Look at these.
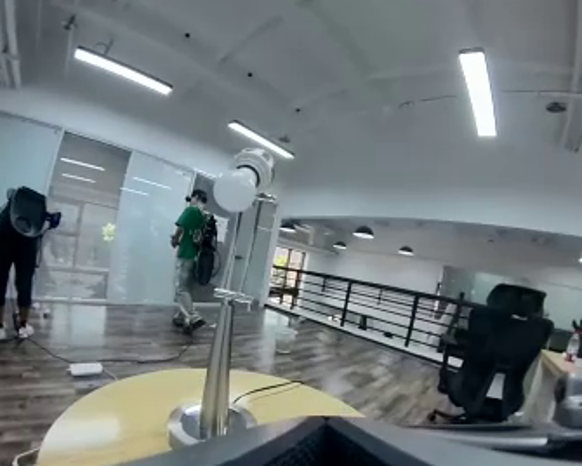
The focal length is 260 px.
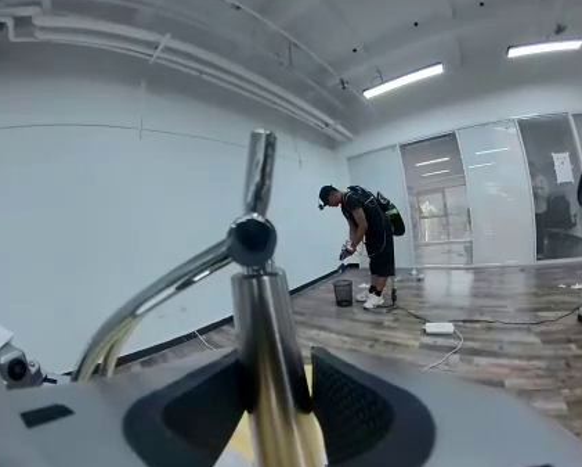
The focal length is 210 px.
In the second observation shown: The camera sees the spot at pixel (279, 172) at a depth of 3.16 metres.
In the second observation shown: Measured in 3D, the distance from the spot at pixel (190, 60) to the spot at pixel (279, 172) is 1.91 metres.
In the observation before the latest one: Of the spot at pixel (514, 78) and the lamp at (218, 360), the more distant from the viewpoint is the spot at pixel (514, 78).
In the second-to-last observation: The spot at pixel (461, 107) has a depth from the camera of 3.16 metres.
